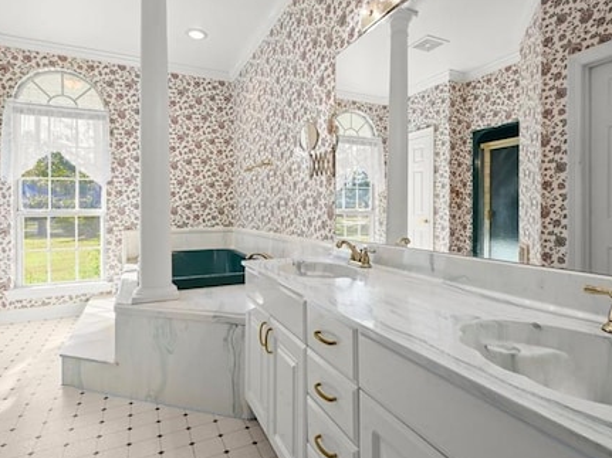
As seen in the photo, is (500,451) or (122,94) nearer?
(500,451)

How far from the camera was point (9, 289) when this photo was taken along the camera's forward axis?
12.8ft

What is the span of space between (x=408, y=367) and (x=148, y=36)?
255cm

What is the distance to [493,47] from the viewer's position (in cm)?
121

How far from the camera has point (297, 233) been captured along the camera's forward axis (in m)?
2.84

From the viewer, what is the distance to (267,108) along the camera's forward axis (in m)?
3.48

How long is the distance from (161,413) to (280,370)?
114 centimetres

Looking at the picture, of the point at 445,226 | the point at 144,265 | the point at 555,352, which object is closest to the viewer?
the point at 555,352

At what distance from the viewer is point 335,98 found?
2.17 meters

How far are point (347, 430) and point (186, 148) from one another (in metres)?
4.06

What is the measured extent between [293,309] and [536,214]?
846mm

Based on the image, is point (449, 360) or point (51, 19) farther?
point (51, 19)

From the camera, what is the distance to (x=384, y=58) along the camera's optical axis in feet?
5.66

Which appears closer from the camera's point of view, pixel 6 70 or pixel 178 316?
pixel 178 316

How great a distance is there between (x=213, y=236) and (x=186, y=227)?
32cm

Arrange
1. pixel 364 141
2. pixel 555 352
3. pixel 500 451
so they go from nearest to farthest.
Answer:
1. pixel 500 451
2. pixel 555 352
3. pixel 364 141

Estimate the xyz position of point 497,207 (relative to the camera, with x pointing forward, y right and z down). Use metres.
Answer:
(1.24, 0.64, -0.07)

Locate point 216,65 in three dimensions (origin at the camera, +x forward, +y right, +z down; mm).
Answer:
(4429, -1022, -1902)

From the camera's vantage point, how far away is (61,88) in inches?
160

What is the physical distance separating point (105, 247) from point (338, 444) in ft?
12.8

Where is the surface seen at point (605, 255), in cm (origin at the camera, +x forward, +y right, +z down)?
(92, 75, 7)

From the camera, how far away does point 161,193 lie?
8.24 feet

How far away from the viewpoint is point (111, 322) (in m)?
3.31
